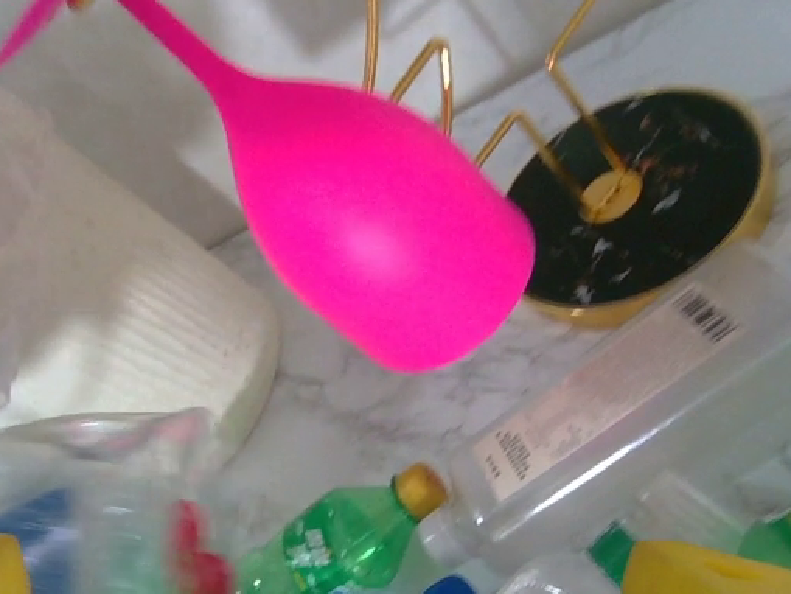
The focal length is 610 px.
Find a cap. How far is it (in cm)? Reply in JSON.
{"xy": [420, 489], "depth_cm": 33.1}
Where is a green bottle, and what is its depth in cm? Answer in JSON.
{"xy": [350, 538], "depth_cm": 34.0}
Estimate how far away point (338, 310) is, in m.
0.21
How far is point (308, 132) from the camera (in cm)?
18.2
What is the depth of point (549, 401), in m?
0.28
